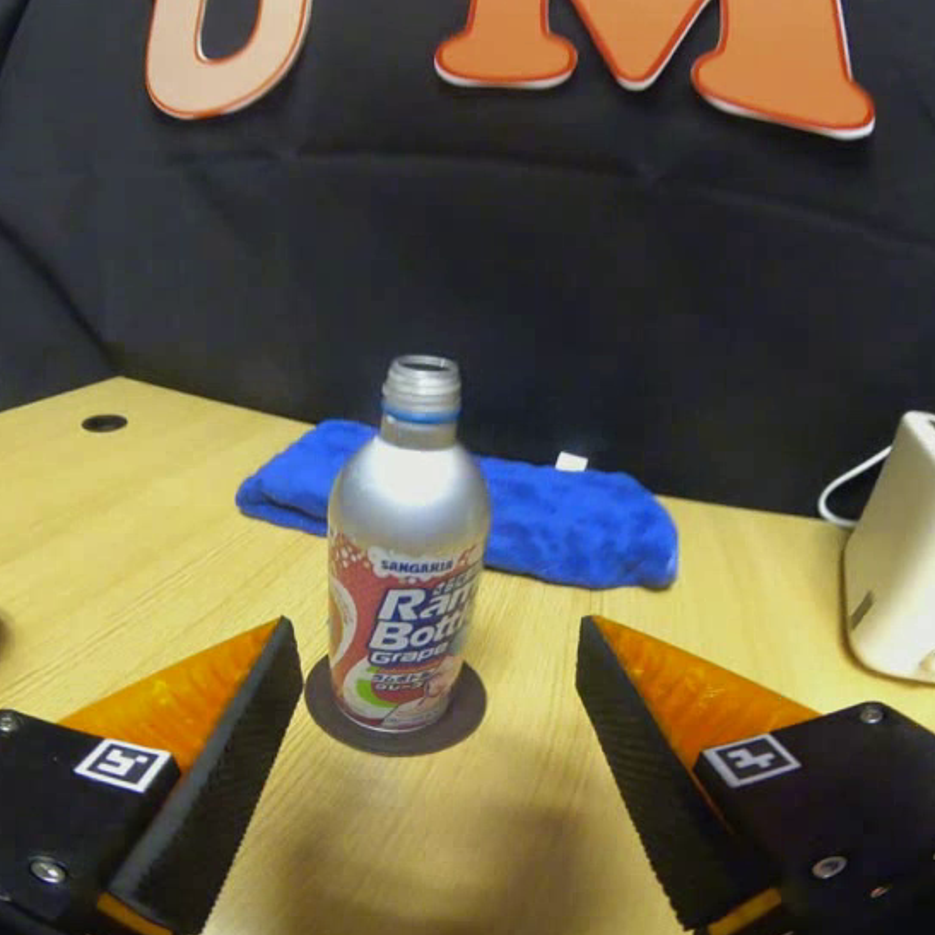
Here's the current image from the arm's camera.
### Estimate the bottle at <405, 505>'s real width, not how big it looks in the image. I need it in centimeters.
Around 5.2 centimeters.

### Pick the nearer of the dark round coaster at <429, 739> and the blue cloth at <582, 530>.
The dark round coaster.

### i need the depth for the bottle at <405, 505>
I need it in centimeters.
Around 16.6 centimeters.

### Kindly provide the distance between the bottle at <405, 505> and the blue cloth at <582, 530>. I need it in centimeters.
Around 25.1 centimeters.

